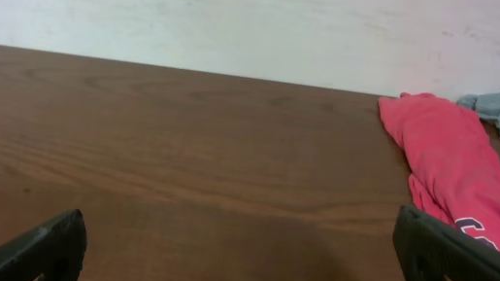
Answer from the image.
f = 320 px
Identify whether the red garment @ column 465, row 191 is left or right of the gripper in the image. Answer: Horizontally, the red garment @ column 465, row 191 is offset from the gripper to the right.
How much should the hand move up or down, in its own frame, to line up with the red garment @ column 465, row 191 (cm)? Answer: The TCP, moving up or down in the tool frame to center on the red garment @ column 465, row 191, needs to go 13.4 cm down.
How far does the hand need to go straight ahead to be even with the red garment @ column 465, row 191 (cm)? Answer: Only counting the approach direction, the red garment @ column 465, row 191 is forward of the fingertip plane by 19.7 cm.
